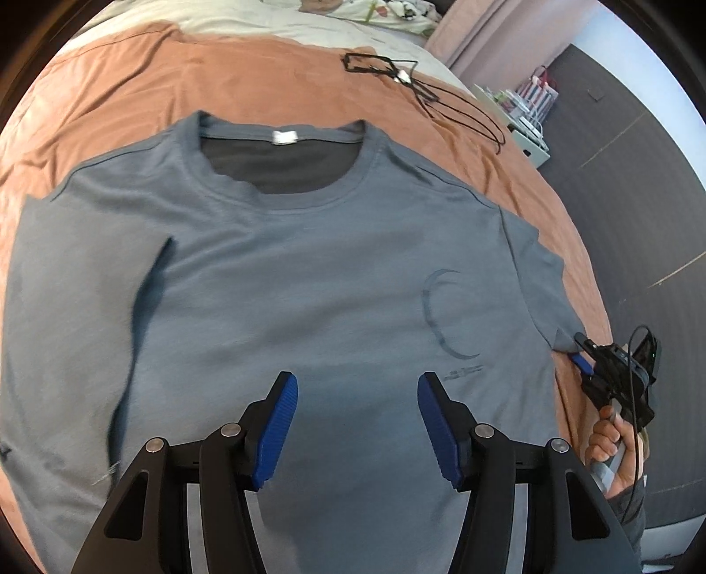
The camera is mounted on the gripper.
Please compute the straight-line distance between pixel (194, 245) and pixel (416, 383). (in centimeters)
19.3 centimeters
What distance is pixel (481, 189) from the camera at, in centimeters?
31.9 centimeters
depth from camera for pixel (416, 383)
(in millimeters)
197 millimeters
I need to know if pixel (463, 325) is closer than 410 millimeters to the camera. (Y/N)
Y
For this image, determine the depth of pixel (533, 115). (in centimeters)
92.0 centimeters
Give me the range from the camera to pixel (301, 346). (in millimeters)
175 millimeters
